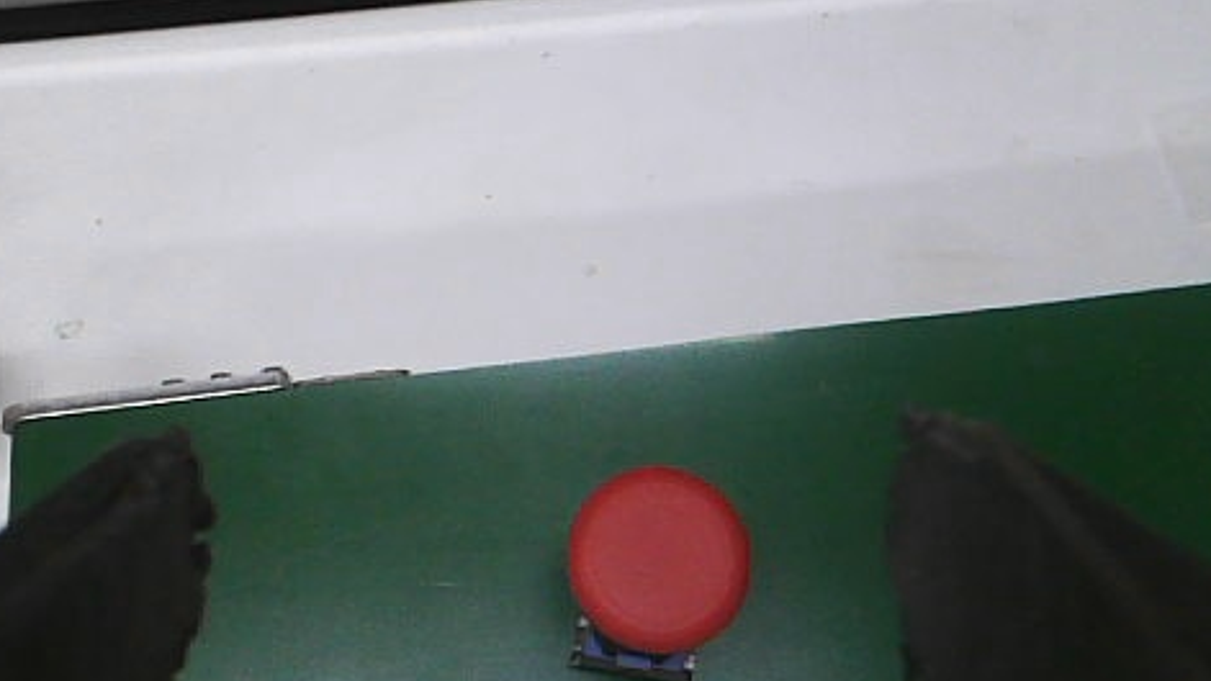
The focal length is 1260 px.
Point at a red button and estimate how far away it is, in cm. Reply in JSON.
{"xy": [656, 540], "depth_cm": 28.2}
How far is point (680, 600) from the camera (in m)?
0.276
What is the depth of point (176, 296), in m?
0.433
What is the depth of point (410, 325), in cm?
43.0
